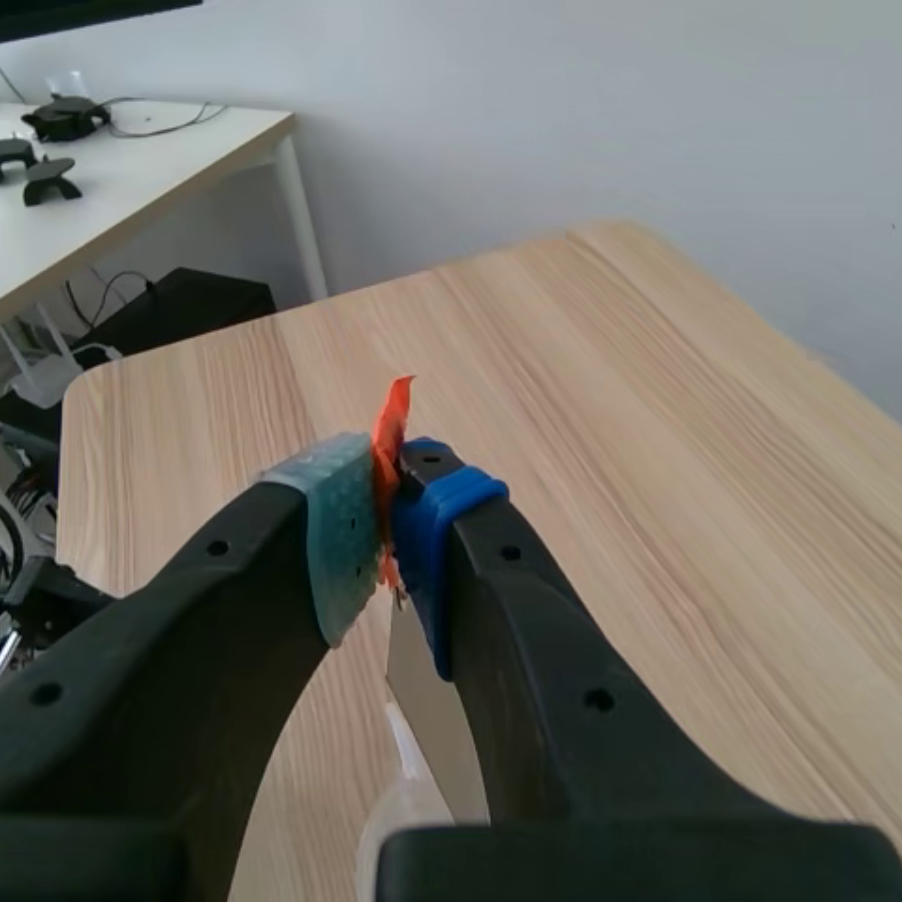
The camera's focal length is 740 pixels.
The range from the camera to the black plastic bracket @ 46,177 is 38.1 in.
